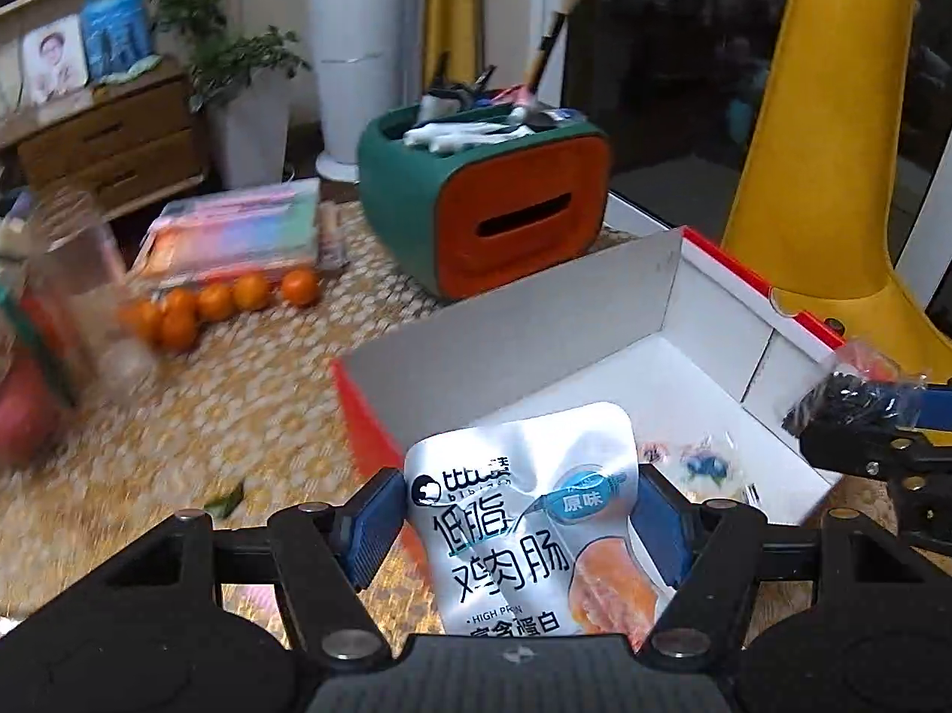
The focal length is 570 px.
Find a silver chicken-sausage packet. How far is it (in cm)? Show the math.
Position in the image: (521, 508)
Edge pixels: (427, 558), (628, 523)
Size in pixels = √((628 - 427)² + (558 - 523)²) = 204 px
Real size ≈ 5.2 cm
Distance from the camera = focal length × real size / size in pixels = 570 × 5.2 / 204 = 14.5 cm
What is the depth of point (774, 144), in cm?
48.7
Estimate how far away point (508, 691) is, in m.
0.052
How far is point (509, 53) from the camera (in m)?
1.463
